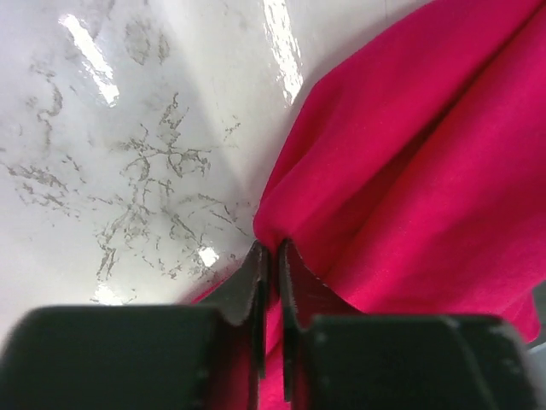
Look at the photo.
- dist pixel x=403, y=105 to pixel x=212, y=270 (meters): 0.106
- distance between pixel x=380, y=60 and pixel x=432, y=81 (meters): 0.020
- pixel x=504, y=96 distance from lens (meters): 0.116
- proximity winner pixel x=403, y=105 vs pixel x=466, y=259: pixel x=403, y=105
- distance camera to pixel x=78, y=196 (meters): 0.120
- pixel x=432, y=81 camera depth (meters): 0.116
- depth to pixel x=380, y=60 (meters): 0.113
